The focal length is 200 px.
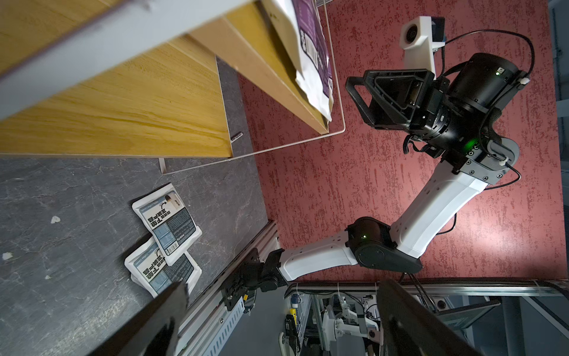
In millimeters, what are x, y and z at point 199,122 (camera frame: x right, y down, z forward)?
(-120, -73, 290)

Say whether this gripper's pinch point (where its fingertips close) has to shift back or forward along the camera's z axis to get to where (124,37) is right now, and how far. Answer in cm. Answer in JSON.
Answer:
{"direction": "back", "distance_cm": 4.9}

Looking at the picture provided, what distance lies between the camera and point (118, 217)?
0.319 m

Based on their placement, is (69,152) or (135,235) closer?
(69,152)

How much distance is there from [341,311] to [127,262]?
137.7 centimetres

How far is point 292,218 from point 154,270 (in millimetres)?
587

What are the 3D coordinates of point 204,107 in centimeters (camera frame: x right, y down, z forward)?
(-11.9, -9.9, 30.8)

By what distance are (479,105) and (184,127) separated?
0.409m

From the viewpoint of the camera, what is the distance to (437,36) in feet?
0.884

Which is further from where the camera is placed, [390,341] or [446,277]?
[446,277]

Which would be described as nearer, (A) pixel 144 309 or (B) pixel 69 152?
(A) pixel 144 309

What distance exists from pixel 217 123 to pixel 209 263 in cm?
32.9

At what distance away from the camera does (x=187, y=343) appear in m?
0.399

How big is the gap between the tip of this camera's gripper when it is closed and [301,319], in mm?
1060

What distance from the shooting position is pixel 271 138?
83.7 centimetres

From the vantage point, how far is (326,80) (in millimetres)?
175

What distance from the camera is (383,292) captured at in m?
0.090

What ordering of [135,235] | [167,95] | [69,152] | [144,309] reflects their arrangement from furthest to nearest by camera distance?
1. [135,235]
2. [167,95]
3. [69,152]
4. [144,309]

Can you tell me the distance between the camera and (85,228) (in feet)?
0.910

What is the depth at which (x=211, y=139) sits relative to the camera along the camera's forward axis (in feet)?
1.017

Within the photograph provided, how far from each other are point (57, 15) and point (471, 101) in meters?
0.462

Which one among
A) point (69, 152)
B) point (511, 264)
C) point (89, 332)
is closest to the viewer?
point (69, 152)

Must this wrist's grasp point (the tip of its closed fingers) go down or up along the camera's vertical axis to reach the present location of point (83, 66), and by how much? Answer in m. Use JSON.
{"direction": "up", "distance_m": 0.078}

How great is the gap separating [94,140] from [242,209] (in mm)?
517

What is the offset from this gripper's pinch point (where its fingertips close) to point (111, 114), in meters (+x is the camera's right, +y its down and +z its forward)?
(-0.155, -0.103, 0.086)

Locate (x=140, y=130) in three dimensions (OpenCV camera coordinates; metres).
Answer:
(-0.146, -0.044, 0.205)

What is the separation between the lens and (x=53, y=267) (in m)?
0.243
